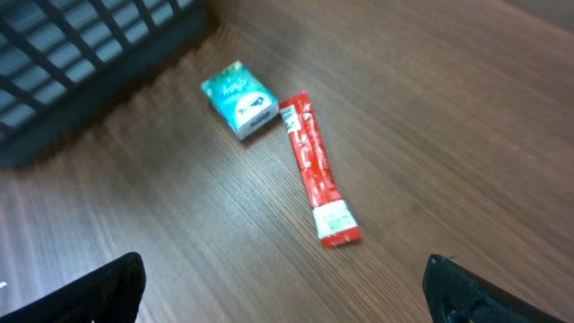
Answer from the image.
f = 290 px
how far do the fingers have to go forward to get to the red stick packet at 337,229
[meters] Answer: 0.127 m
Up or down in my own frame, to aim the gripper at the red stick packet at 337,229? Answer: down
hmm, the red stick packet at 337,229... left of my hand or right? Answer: right
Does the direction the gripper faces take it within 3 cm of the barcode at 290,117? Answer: yes
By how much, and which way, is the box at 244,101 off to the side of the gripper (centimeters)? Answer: left 4.1 cm
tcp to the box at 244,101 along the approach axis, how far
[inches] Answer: 8.4 in
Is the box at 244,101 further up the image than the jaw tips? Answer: yes
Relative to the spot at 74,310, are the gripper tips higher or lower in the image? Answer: higher
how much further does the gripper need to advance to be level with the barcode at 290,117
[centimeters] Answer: 21.8 cm
